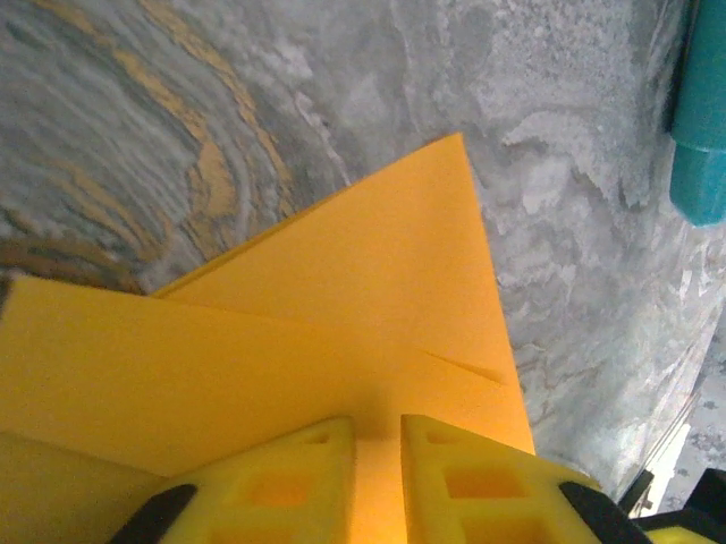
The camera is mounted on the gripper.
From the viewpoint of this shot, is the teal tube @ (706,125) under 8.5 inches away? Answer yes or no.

yes

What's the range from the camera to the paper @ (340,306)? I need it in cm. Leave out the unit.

7.8

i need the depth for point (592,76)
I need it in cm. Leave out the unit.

11.9

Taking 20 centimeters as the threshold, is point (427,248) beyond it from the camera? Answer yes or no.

no

